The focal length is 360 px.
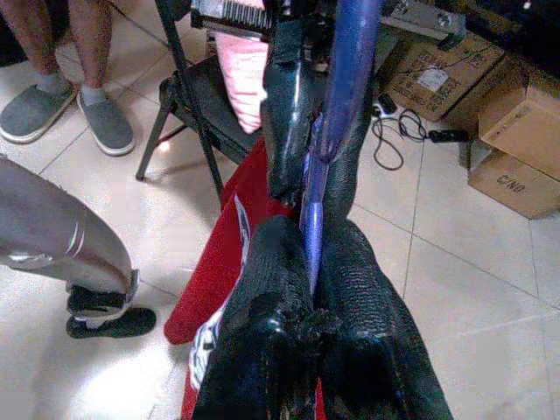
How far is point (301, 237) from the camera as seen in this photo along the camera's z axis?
77 mm

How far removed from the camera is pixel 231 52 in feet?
2.27

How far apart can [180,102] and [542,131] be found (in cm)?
114.5

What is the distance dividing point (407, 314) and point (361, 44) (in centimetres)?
4.6

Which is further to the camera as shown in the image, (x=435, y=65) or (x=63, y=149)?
(x=435, y=65)

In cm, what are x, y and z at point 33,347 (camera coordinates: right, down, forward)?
(-52.2, 30.0, 74.5)

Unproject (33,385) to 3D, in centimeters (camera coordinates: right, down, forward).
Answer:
(-49.5, 36.0, 70.9)

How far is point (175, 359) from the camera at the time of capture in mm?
820

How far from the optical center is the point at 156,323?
843 millimetres

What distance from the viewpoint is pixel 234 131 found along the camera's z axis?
746mm

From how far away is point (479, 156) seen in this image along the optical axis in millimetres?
1409

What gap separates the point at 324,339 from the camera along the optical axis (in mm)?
61

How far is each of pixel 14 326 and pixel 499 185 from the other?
155.5 cm

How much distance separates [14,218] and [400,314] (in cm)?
35.8

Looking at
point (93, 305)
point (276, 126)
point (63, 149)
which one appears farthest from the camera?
point (63, 149)

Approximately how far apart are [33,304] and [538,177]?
1.58m

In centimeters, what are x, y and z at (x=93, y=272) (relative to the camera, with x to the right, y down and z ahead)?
(-23.3, 8.3, 43.7)

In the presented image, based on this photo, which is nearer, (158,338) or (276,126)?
(276,126)

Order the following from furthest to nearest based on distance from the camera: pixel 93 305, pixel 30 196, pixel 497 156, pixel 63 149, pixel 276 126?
pixel 497 156 > pixel 63 149 > pixel 93 305 > pixel 30 196 > pixel 276 126

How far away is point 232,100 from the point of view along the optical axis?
29.25 inches

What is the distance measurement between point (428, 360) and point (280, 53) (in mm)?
108

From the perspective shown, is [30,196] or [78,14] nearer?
[30,196]

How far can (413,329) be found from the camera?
6.1 cm
